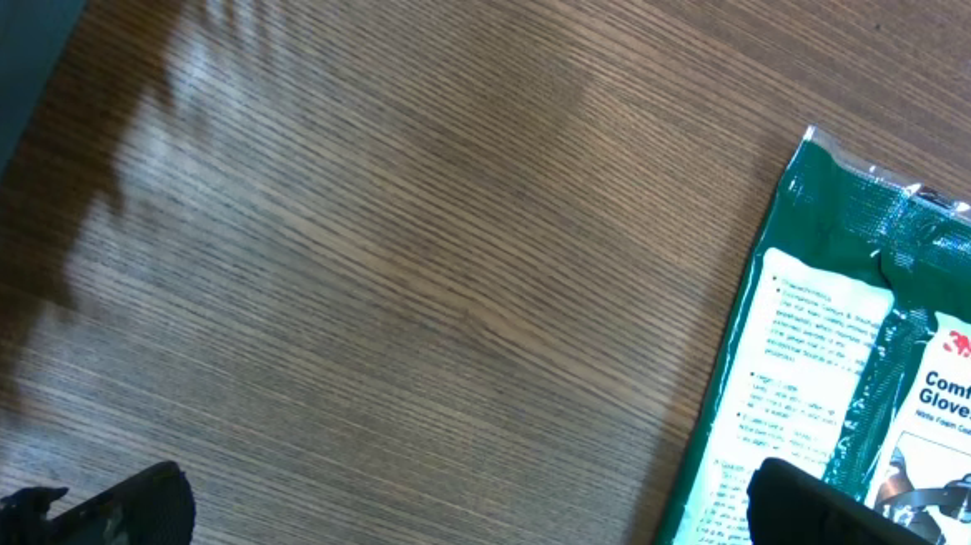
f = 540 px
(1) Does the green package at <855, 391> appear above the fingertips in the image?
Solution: yes
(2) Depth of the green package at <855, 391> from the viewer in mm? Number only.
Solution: 202
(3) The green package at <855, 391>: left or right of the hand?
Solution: right
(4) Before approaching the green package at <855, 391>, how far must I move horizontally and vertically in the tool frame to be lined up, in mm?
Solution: 145 to the right and 48 down
